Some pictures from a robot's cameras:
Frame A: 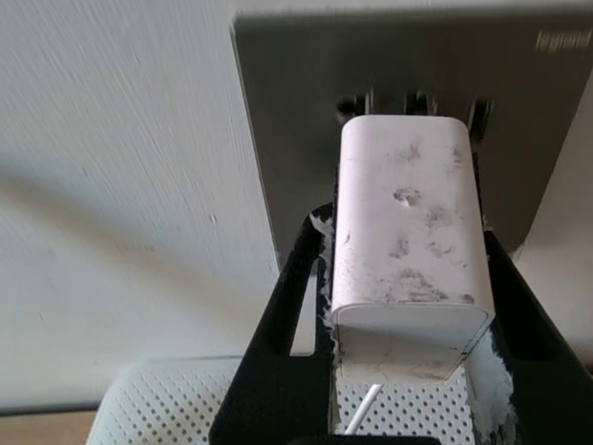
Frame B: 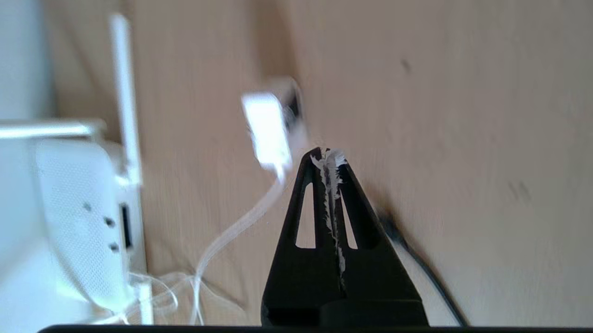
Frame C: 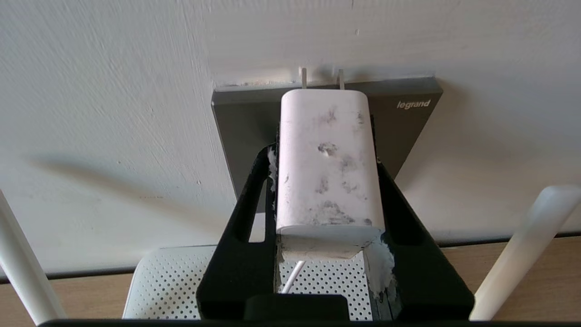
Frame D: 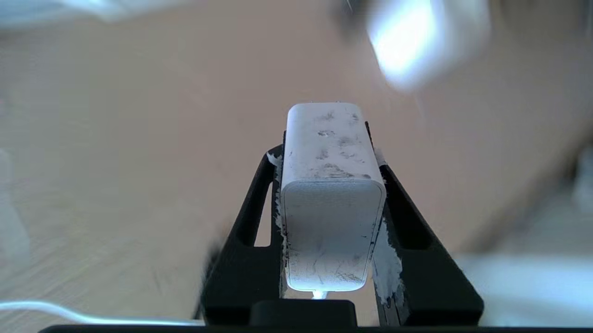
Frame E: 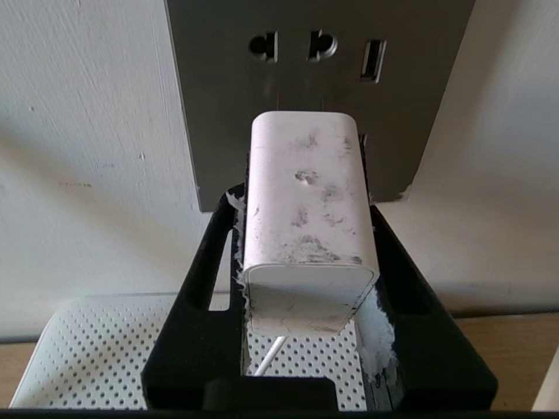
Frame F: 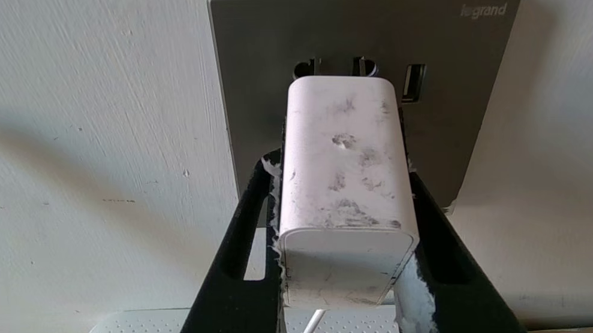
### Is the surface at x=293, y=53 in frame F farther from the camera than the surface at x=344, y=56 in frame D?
No.

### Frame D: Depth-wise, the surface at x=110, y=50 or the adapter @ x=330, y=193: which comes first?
The adapter @ x=330, y=193.

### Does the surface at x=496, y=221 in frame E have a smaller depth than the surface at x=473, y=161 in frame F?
No.

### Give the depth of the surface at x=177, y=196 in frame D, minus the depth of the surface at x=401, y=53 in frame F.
18.1 centimeters.

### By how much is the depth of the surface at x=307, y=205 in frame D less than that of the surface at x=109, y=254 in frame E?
8.8 centimeters.

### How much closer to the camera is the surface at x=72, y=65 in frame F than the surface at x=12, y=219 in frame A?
3.5 centimeters.

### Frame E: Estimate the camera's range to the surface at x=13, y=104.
12.6 centimeters.

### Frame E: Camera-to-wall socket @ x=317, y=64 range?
11.6 centimeters.

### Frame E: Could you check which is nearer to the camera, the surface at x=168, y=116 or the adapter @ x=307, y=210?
The adapter @ x=307, y=210.

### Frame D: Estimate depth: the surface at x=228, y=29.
32.5 centimeters.

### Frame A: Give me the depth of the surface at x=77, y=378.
23.7 centimeters.

